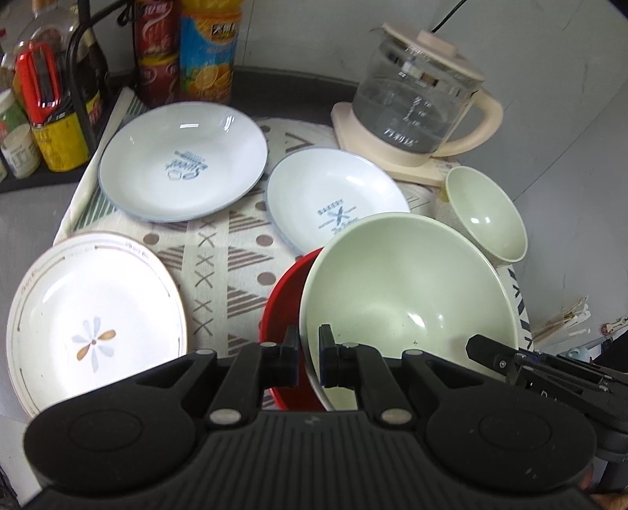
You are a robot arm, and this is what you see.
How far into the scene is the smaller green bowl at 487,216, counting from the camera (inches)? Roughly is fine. 15 in
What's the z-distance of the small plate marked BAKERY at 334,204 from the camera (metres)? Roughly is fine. 0.34 m
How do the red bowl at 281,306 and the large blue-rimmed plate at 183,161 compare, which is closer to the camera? the red bowl
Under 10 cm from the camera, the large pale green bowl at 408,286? nope
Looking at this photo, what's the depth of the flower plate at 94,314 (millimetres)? 209 mm
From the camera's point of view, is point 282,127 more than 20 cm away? yep
